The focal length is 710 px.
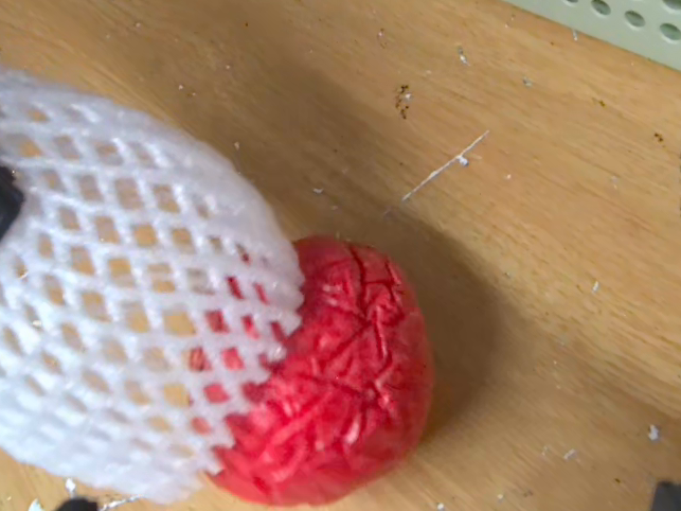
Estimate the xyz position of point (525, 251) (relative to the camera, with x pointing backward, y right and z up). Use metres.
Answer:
(-0.261, 0.068, 0.003)

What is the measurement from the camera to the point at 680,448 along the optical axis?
0.714 ft

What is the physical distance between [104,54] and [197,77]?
0.227 feet

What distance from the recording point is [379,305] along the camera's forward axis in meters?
0.190

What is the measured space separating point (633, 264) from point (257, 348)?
0.466 feet

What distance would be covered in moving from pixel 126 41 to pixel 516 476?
0.956ft

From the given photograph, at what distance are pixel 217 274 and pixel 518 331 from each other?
123 millimetres

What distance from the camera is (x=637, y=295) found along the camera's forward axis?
9.52 inches

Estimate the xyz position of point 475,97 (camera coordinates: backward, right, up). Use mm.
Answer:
(-301, 59, 65)

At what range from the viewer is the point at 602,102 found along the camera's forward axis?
0.924 feet

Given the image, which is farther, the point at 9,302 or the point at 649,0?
the point at 649,0

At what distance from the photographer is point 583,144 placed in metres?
0.275

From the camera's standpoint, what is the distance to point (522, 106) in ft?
0.959

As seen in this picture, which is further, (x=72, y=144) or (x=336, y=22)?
(x=336, y=22)

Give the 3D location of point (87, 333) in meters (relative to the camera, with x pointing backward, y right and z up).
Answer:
(-0.155, -0.053, -0.014)

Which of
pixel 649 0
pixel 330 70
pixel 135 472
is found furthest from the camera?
pixel 330 70

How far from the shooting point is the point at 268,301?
0.573 ft

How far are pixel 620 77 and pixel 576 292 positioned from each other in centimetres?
9.4

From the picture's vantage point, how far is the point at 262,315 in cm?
17.3

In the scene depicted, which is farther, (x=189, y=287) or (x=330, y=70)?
(x=330, y=70)

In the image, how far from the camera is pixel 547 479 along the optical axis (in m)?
0.225

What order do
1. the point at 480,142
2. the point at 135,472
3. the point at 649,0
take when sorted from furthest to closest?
1. the point at 480,142
2. the point at 649,0
3. the point at 135,472

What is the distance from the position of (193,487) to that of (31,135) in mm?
91
